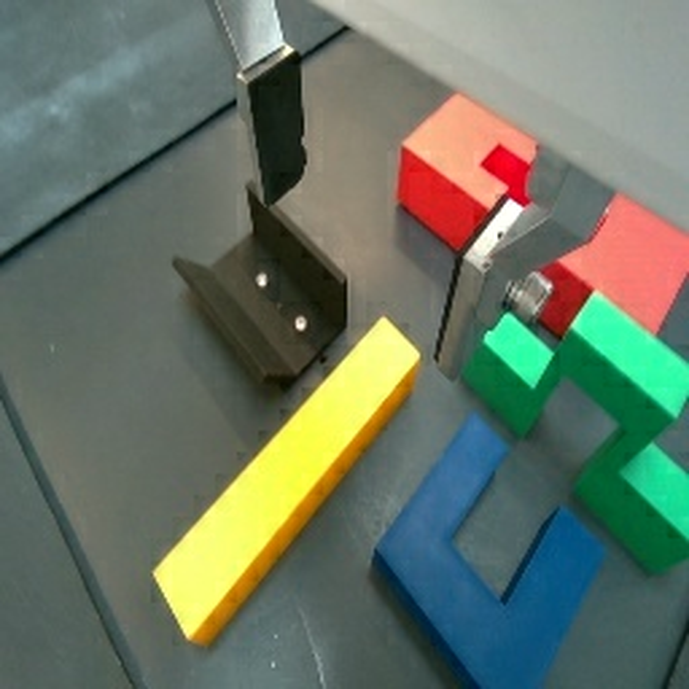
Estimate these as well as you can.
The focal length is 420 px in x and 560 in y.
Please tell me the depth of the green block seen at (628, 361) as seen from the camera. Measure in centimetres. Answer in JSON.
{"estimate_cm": 22.7}

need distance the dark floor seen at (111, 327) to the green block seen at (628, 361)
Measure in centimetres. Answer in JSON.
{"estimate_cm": 37.8}

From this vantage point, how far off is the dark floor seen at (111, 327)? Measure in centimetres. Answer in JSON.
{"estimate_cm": 36.0}

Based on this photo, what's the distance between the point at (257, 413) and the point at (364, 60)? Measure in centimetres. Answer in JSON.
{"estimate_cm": 39.2}

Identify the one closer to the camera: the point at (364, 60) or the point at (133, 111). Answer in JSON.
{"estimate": "point at (133, 111)"}

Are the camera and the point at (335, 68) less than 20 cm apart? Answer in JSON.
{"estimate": false}

